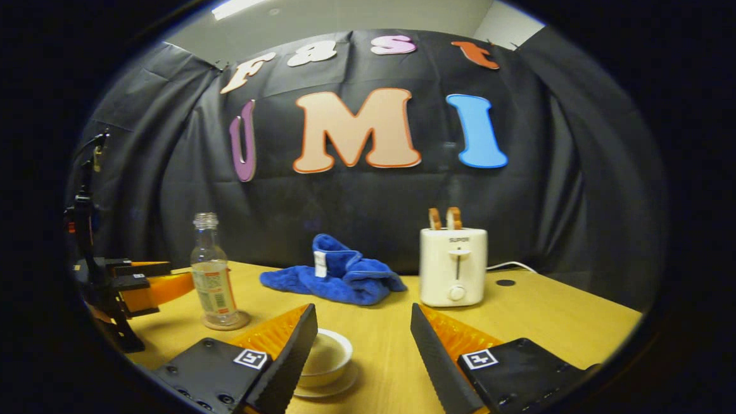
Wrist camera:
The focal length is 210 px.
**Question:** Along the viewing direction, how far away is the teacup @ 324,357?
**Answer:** The camera is 12.6 centimeters from the teacup @ 324,357.

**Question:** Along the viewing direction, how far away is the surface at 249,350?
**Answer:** The camera is 6.1 centimeters from the surface at 249,350.

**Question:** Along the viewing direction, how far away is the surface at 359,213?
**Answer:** The camera is 61.5 centimeters from the surface at 359,213.

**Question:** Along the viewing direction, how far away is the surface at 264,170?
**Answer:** The camera is 64.4 centimeters from the surface at 264,170.

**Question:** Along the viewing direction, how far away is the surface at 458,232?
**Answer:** The camera is 34.2 centimeters from the surface at 458,232.

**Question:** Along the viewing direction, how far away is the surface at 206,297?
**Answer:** The camera is 20.7 centimeters from the surface at 206,297.

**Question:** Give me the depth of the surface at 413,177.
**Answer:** Roughly 59.0 centimeters from the viewpoint.

